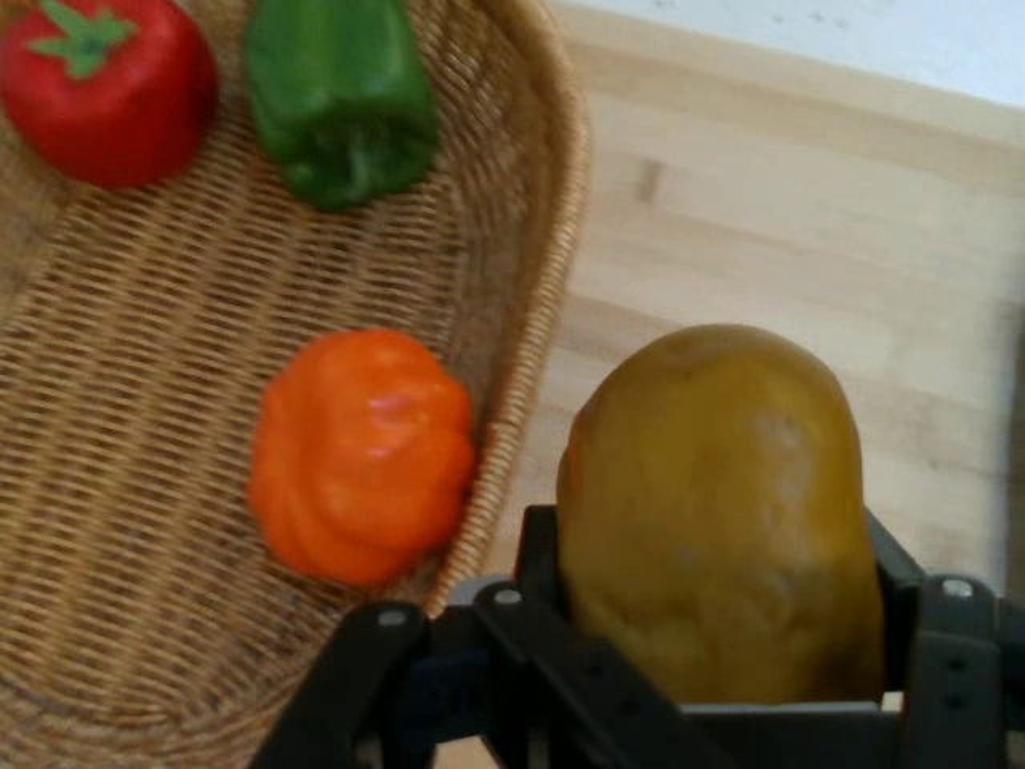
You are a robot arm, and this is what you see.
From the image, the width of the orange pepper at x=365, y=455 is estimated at 73 millimetres.
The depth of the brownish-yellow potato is 141 millimetres.
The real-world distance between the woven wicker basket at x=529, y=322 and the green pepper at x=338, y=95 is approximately 112 millimetres.
